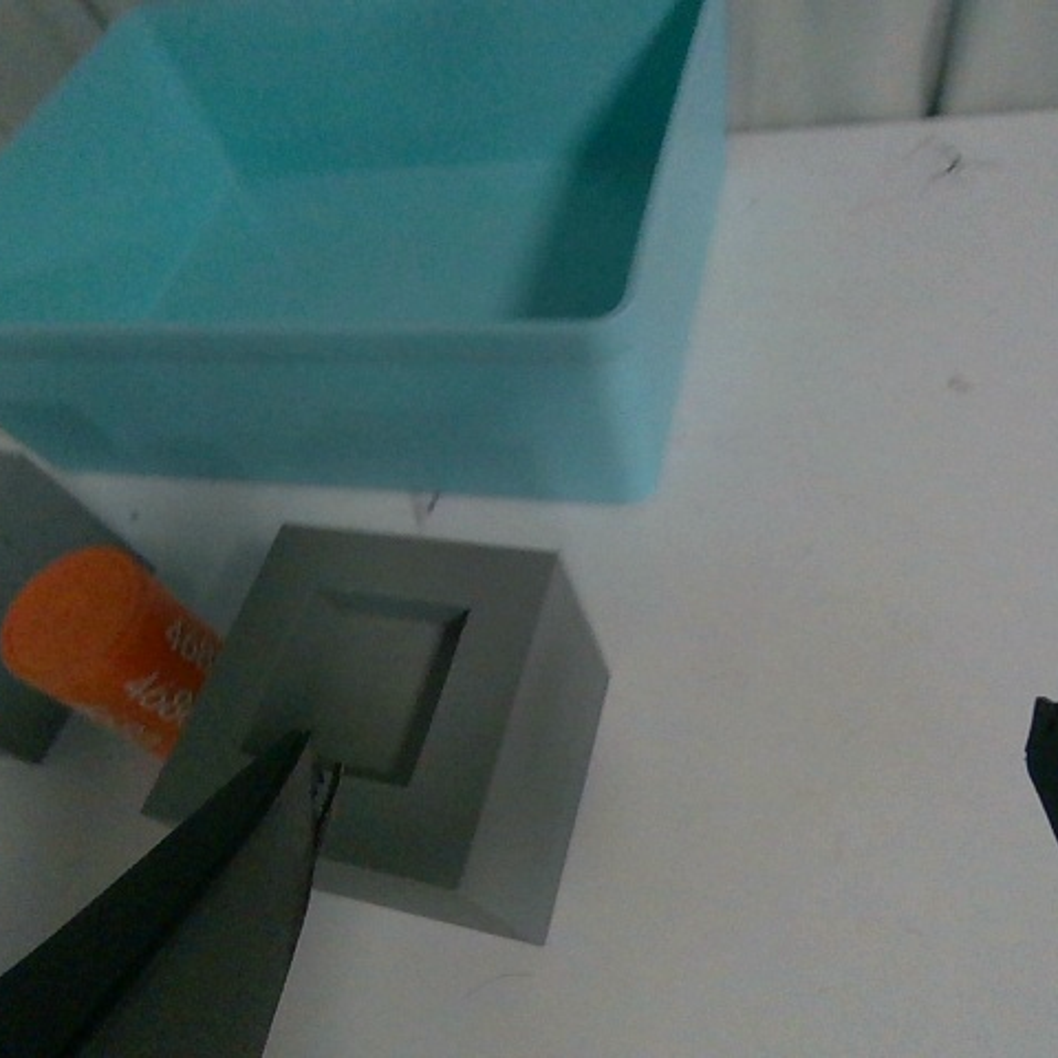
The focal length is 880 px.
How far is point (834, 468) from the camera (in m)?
0.34
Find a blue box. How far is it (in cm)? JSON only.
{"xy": [382, 243], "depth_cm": 46.7}
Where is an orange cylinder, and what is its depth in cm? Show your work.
Pixel: (98, 633)
Edge pixels: (74, 709), (149, 572)
Apparent span = sqrt((149 - 74)^2 + (709 - 572)^2) = 156 px
Actual span ≈ 4.6 cm
Distance from the camera = focal length * actual span / apparent span = 880 * 4.6 / 156 = 25.9 cm
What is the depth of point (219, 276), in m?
0.49
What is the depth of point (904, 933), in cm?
24.6
